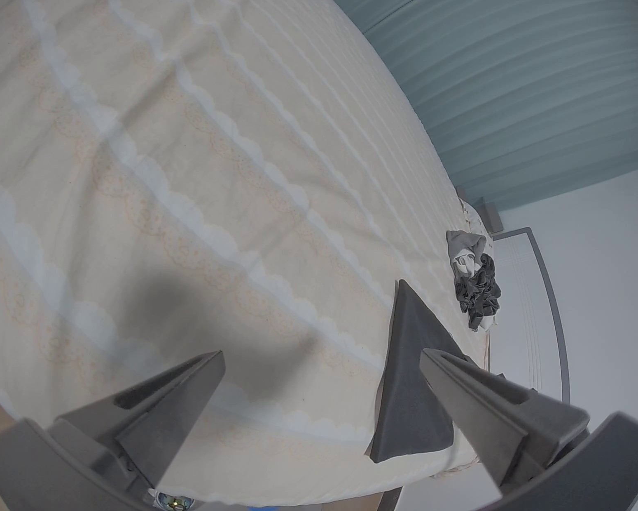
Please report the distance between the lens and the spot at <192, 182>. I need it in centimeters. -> 11.6 cm
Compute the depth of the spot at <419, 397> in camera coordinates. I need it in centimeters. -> 23.9 cm
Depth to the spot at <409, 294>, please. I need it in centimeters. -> 27.5 cm
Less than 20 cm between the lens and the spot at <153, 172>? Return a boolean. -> True
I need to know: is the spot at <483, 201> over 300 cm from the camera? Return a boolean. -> False
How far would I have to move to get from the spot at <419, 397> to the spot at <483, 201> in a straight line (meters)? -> 1.887 m
